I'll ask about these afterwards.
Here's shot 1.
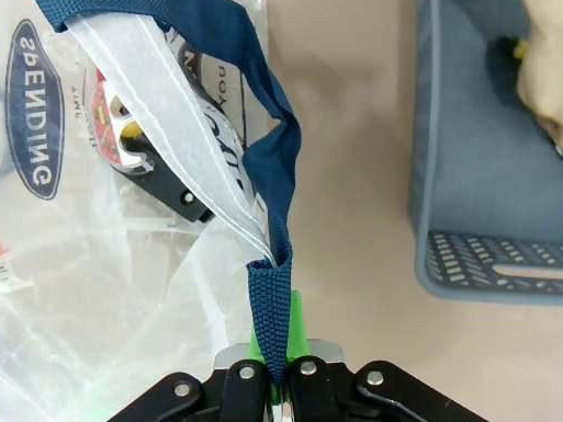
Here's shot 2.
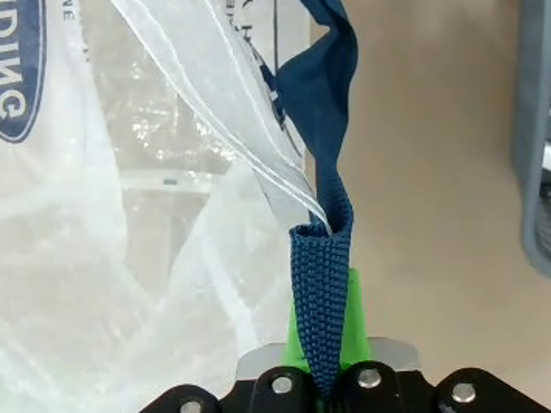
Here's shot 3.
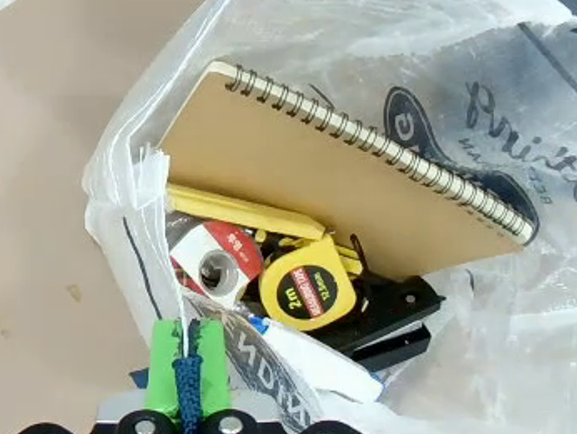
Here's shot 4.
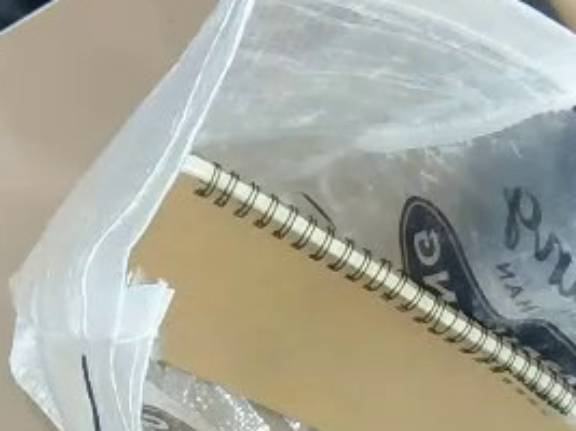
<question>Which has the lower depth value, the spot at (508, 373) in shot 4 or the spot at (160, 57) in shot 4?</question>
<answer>Weighing the spot at (508, 373) in shot 4 against the spot at (160, 57) in shot 4 for camera distance, the nearer is the spot at (508, 373) in shot 4.</answer>
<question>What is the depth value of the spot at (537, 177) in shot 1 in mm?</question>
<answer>Relative to the camera, the spot at (537, 177) in shot 1 sits at a depth of 315 mm.</answer>
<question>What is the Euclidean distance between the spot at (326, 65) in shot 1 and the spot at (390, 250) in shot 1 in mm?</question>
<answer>The distance from the spot at (326, 65) in shot 1 to the spot at (390, 250) in shot 1 is 181 mm.</answer>
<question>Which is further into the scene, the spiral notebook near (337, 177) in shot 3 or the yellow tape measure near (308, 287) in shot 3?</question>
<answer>Of the two, the spiral notebook near (337, 177) in shot 3 and the yellow tape measure near (308, 287) in shot 3, the farther is the yellow tape measure.</answer>
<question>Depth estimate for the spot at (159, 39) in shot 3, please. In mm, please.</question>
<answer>The distance between the lens and the spot at (159, 39) in shot 3 is 400 mm.</answer>
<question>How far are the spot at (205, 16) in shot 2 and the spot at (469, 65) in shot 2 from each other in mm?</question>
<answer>The spot at (205, 16) in shot 2 and the spot at (469, 65) in shot 2 are 272 mm apart.</answer>
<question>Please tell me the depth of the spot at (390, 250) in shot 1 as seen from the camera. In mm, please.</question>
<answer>The camera depth at the spot at (390, 250) in shot 1 is 361 mm.</answer>
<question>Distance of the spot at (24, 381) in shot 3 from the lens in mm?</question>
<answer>As far as I can tell, the spot at (24, 381) in shot 3 is 368 mm from the camera.</answer>
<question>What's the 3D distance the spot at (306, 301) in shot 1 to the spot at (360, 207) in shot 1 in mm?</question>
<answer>The vector from the spot at (306, 301) in shot 1 to the spot at (360, 207) in shot 1 has a length of 107 mm.</answer>
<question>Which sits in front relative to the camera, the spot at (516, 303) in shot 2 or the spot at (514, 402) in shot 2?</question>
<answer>Comparing how far the spot at (516, 303) in shot 2 and the spot at (514, 402) in shot 2 are from the camera, the nearer is the spot at (514, 402) in shot 2.</answer>
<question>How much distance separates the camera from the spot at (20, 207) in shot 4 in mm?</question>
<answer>The camera sees the spot at (20, 207) in shot 4 at a depth of 391 mm.</answer>
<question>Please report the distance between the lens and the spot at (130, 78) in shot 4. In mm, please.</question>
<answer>The range from the camera to the spot at (130, 78) in shot 4 is 425 mm.</answer>
